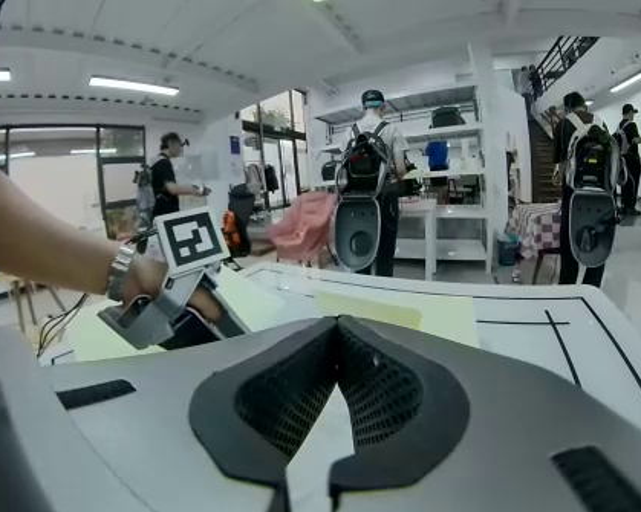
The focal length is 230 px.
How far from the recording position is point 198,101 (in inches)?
139.50

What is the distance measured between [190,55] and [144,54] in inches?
22.85

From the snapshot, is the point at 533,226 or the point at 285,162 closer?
the point at 533,226

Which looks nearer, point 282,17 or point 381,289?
point 381,289

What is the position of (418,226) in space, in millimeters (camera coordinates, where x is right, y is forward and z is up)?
(1293, 2886, 356)

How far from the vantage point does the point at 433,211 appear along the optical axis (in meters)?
1.654

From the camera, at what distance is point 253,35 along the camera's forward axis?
186.1 cm

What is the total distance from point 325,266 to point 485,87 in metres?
2.686

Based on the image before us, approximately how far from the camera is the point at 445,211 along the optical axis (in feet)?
6.915

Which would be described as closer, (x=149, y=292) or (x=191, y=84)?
(x=149, y=292)

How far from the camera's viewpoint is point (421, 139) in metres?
2.192

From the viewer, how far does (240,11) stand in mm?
1425

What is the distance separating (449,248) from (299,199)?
6.046 feet

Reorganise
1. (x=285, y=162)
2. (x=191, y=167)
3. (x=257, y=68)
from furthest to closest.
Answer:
(x=285, y=162), (x=191, y=167), (x=257, y=68)

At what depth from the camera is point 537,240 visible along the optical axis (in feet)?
4.291

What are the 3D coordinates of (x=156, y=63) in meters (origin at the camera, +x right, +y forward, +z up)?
(-2.068, 1.875, 2.199)

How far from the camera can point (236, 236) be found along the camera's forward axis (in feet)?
7.819

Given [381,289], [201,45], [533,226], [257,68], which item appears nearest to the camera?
[381,289]

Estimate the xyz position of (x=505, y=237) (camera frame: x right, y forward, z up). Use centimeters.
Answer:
(186.9, 195.3, 11.1)

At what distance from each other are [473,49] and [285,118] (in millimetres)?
3989

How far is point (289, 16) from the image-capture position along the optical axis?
1584 mm

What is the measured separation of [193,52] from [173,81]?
0.944 m

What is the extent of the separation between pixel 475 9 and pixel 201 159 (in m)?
5.074
